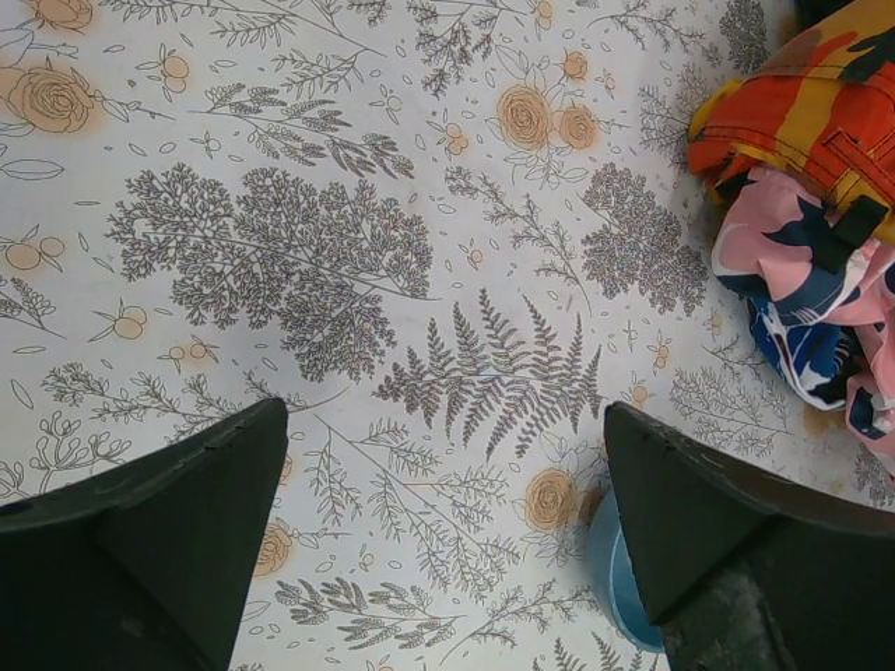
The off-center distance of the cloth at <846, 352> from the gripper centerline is 11 inches to the right.
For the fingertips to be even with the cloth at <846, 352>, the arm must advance 7 inches.
